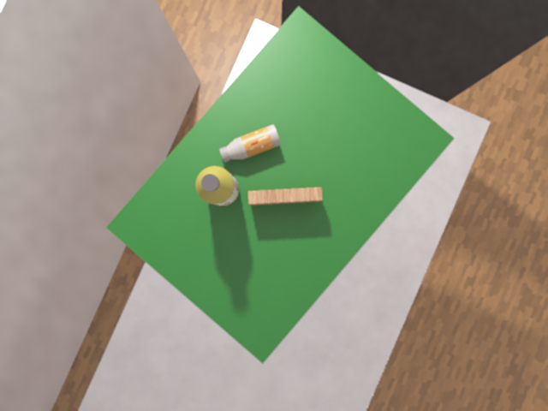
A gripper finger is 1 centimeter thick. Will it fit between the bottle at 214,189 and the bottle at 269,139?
Yes

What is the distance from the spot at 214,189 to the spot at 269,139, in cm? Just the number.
19

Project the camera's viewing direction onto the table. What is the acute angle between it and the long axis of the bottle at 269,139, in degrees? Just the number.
68

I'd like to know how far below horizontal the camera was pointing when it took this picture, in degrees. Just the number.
88

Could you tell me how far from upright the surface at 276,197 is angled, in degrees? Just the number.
90

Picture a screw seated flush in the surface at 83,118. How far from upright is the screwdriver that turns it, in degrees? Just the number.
90

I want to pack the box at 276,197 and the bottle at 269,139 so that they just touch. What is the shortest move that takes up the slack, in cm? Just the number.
7

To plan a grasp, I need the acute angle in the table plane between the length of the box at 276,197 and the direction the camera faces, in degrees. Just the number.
86

